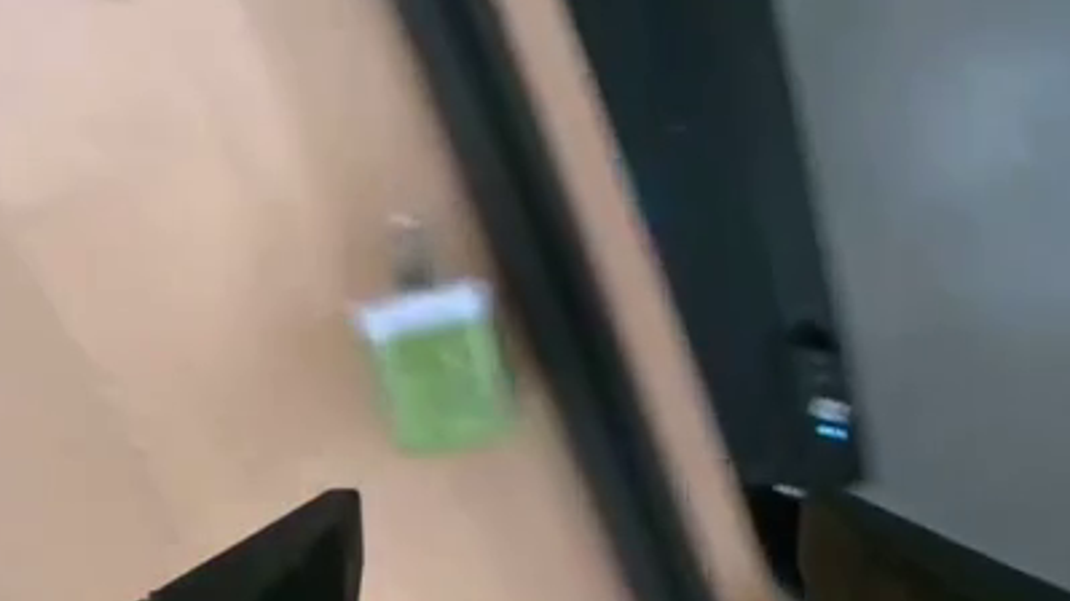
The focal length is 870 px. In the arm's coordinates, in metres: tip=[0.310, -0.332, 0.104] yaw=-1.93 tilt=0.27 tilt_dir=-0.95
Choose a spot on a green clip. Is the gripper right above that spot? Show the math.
Green clip: pixel (438, 363)
Going straight down, the gripper lands at: (497, 408)
Gap right in the image: about -0.014 m
Gap up in the image: about 0.011 m
Image right, in the arm's axes = (cos(yaw), sin(yaw)) = (cos(-1.93), sin(-1.93)) = (-0.352, -0.936)
Image up, in the arm's axes = (-sin(yaw), cos(yaw)) = (0.936, -0.352)
Move = gap right * image right + gap up * image up = -0.014 * (-0.352, -0.936) + 0.011 * (0.936, -0.352) = (0.015, 0.009) m
Goal = tip + move = (0.310, -0.332) + (0.015, 0.009) = (0.325, -0.323) m
Distance to move = sqrt(0.015^2 + 0.009^2) = 0.017 m
Lined up (within 0.02 m)? 0.017 < 0.02, so yes
